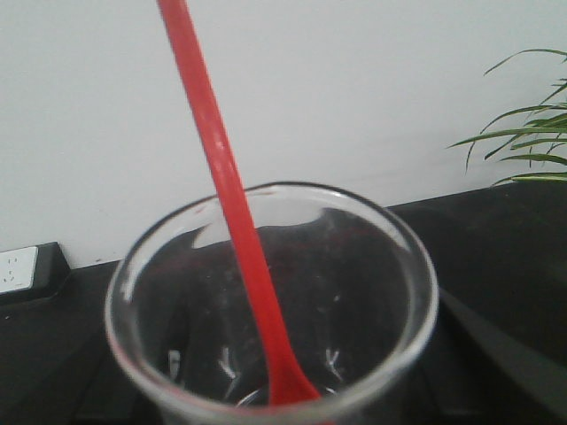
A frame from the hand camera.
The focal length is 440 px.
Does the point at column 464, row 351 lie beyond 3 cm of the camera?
yep
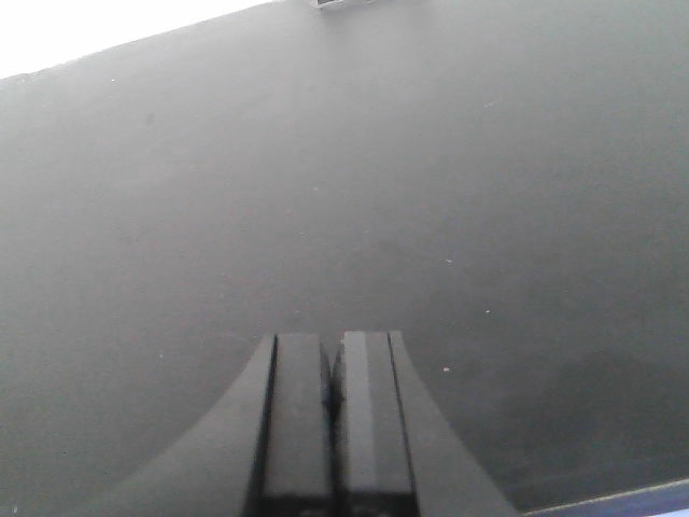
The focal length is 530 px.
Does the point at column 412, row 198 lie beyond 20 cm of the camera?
yep
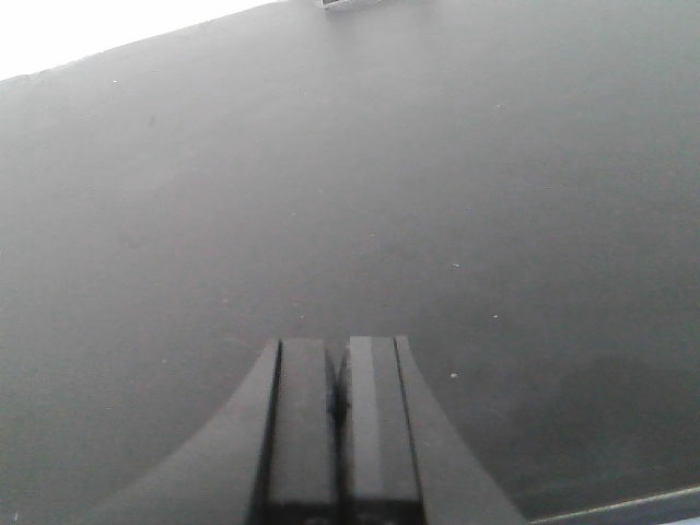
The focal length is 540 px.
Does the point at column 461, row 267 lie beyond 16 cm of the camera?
yep
